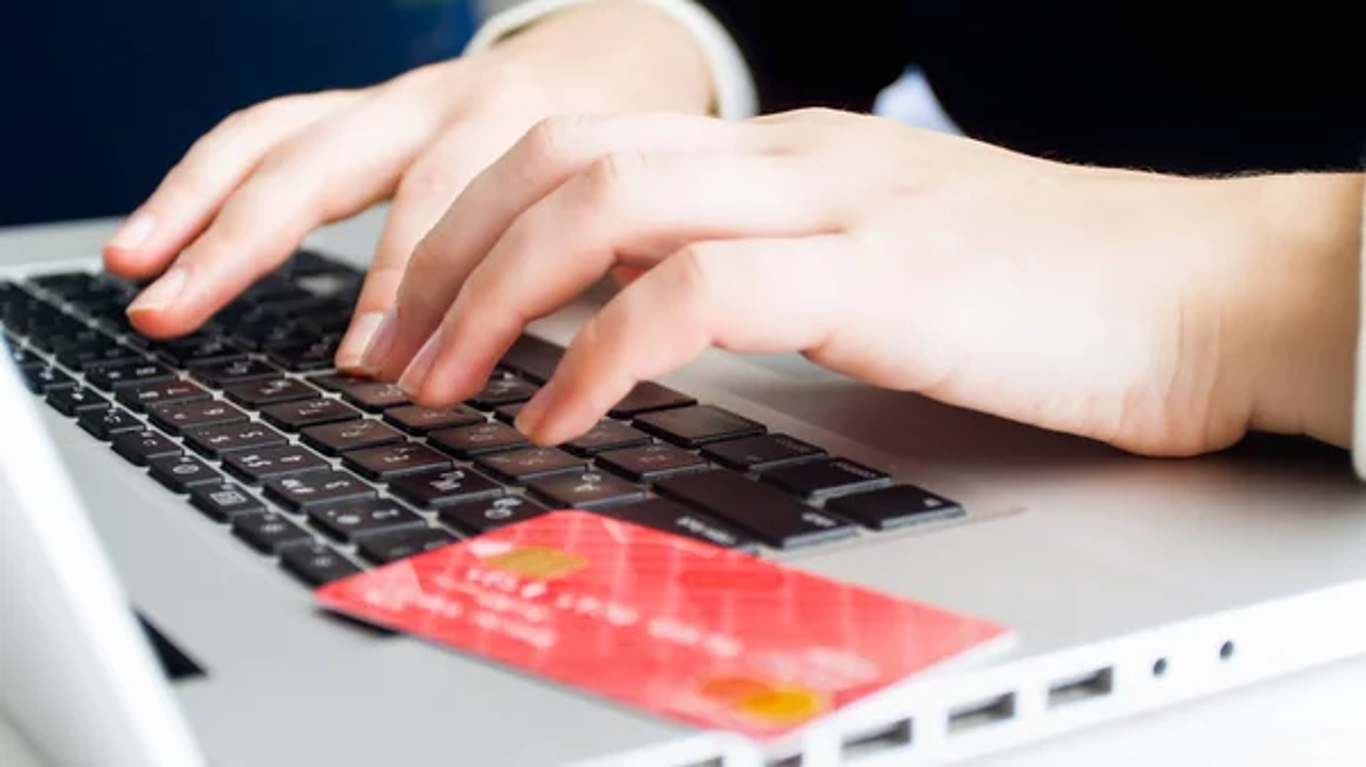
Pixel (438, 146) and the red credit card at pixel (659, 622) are 236 mm apart.
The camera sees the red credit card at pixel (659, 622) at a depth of 349 mm.
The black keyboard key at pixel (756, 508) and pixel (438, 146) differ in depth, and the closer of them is the black keyboard key at pixel (756, 508).
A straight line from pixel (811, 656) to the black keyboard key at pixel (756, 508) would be 56 mm long.
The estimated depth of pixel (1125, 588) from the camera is 367 mm.
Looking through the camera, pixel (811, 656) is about 339 mm away.
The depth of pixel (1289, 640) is 368 mm.
